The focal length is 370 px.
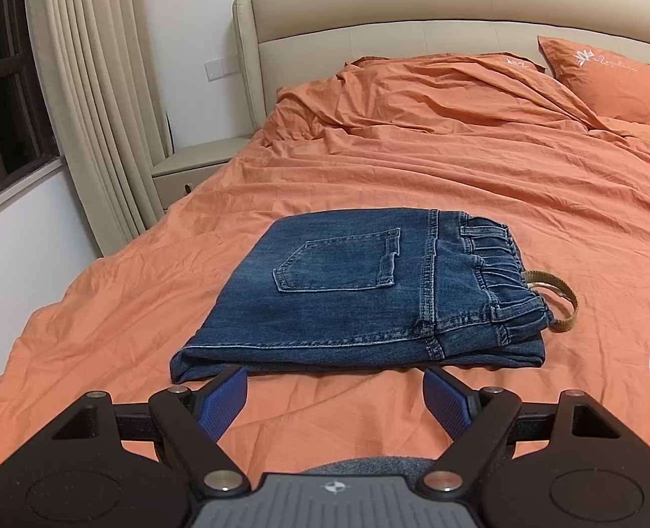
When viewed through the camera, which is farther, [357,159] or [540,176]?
[357,159]

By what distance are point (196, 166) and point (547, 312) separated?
126.5cm

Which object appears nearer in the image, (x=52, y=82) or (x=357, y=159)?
(x=357, y=159)

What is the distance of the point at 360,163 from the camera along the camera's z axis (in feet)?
2.235

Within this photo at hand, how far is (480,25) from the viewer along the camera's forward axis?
103.8 centimetres

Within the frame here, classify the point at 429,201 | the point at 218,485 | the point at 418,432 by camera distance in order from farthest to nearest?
the point at 429,201 > the point at 418,432 > the point at 218,485

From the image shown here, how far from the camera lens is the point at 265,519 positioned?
0.049 meters

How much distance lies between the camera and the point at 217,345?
30.3 centimetres

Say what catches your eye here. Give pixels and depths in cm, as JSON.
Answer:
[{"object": "bed", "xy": [533, 189], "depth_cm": 52.4}, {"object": "jeans", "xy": [362, 290], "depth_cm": 34.0}]

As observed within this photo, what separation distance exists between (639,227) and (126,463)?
24.37 inches

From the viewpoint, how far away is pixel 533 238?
422 millimetres

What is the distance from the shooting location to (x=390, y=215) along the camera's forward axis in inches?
17.57

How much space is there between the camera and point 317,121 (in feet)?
3.292

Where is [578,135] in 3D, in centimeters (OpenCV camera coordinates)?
(62.6, -33.1, 73.6)

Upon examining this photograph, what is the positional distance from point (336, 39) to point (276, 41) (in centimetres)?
23.9

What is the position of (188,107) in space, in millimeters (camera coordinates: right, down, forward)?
(-639, -740, 1570)

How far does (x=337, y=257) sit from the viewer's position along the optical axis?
39.7 cm

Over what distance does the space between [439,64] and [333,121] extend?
1.174ft
